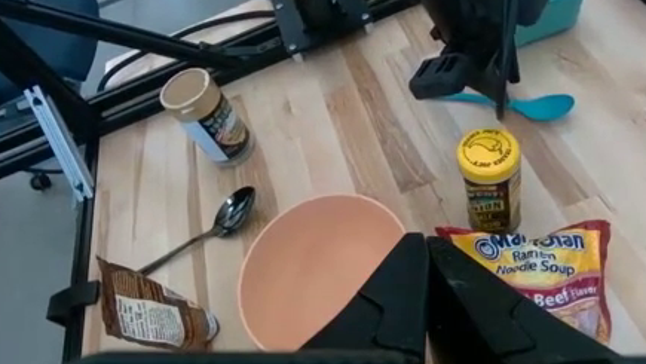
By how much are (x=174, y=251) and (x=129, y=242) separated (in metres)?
0.07

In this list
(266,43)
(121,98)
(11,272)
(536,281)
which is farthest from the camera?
(11,272)

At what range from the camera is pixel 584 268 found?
1.135ft

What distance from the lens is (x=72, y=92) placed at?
67.6 centimetres

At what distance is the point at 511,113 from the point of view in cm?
50.7

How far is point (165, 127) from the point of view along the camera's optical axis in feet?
2.26

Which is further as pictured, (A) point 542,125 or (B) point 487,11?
(A) point 542,125

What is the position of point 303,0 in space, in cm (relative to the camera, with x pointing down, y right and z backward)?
(-23.8, -2.4, -63.5)

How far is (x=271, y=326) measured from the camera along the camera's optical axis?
420mm

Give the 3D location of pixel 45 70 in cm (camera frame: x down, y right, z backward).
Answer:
(-13.9, -34.3, -64.0)

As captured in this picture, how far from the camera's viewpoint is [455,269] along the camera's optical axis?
0.08 metres

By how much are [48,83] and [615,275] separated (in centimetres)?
68.1

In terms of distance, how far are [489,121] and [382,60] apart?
178 mm

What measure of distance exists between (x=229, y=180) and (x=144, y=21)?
225.3 centimetres

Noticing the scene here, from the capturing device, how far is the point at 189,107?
20.56 inches

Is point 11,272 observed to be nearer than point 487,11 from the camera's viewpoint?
No

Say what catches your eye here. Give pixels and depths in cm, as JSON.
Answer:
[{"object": "spoon", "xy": [538, 104], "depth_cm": 49.8}, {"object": "yellow-lidded spice jar", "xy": [487, 179], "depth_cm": 35.6}]

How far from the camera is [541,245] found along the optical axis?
0.35 m
